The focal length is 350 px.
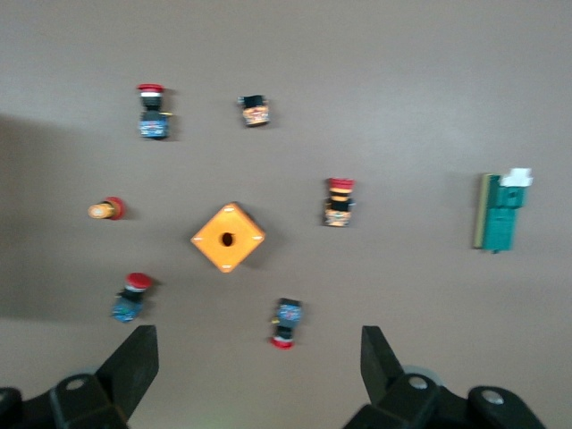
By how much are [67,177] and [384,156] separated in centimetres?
51.3

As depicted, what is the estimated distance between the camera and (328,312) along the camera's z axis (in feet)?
1.937

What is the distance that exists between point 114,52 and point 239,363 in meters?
0.547

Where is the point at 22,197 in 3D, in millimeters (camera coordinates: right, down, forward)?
(-437, -34, 564)

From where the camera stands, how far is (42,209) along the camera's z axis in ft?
1.859

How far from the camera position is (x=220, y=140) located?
547 mm

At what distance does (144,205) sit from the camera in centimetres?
56.4

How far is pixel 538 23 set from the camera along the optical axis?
1.697ft

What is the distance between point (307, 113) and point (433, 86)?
0.198m

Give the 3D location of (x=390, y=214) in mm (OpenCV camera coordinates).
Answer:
(165, -6, 564)

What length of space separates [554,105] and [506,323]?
14.25 inches

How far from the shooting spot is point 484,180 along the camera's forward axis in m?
0.549

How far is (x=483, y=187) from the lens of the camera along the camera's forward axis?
1.817 feet

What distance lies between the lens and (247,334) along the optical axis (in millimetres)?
598

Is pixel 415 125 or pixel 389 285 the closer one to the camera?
pixel 415 125

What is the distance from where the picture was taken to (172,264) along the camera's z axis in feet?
1.901

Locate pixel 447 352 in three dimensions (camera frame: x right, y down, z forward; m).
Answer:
(0.277, 0.234, 0.600)

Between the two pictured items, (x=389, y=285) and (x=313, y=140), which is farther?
(x=389, y=285)

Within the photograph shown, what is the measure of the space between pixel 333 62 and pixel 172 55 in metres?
0.248

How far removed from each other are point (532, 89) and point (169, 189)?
1.939ft
